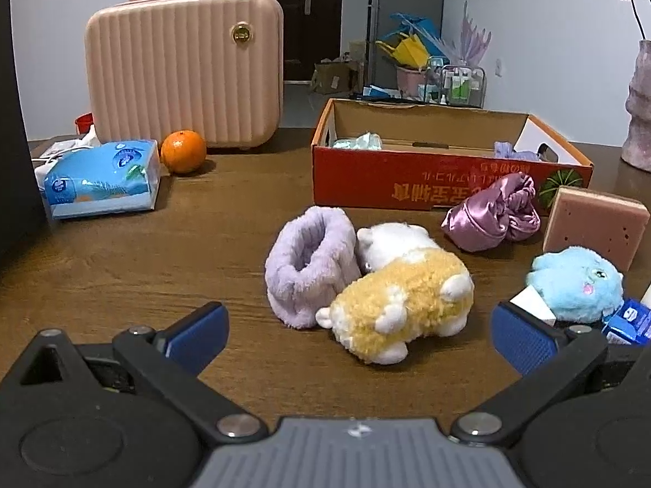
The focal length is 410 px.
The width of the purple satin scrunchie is 2.0in.
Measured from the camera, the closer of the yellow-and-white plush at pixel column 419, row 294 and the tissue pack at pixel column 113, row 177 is the yellow-and-white plush.
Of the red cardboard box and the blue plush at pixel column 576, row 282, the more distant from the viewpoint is the red cardboard box.
